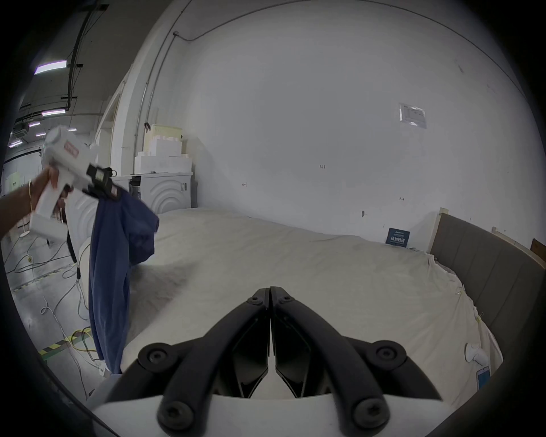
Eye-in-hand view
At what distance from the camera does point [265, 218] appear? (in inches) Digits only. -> 53.0
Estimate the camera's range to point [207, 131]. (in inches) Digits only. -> 56.4
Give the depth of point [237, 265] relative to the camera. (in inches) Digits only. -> 23.9
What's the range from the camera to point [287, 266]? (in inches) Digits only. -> 24.8
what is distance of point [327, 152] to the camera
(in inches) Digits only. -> 41.1
